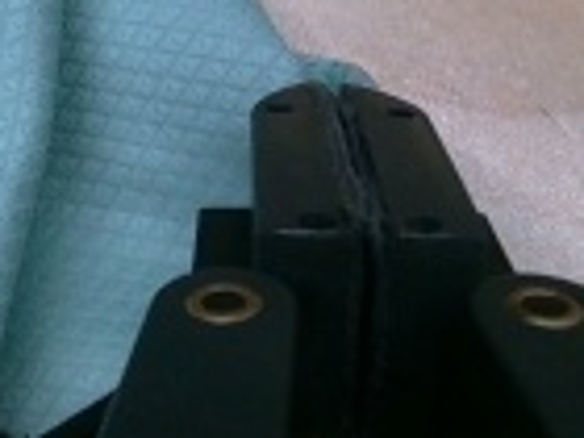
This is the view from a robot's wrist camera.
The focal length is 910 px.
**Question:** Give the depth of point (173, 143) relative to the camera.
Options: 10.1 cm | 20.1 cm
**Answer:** 10.1 cm

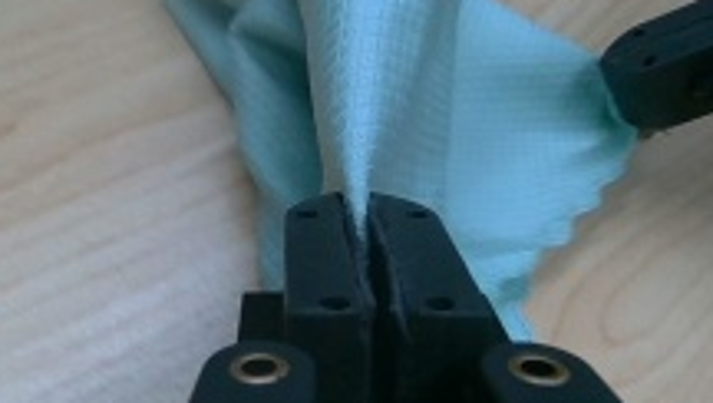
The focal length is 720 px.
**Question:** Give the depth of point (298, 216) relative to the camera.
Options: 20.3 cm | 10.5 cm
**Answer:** 10.5 cm

